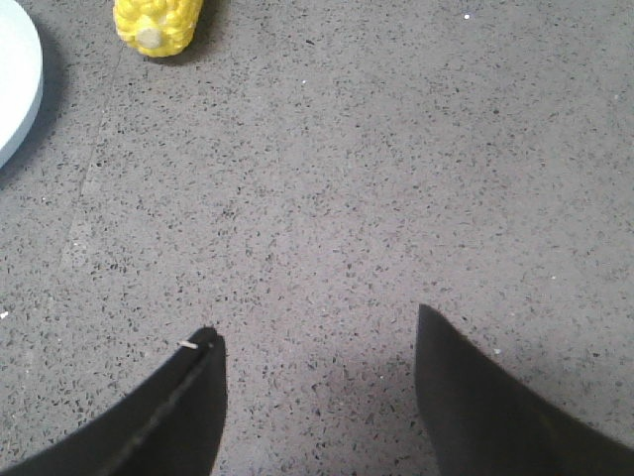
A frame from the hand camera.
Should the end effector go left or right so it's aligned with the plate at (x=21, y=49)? left
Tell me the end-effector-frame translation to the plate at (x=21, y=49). left by 0.189m; up by 0.067m; forward by 0.230m
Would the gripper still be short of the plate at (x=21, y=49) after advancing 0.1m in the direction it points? yes
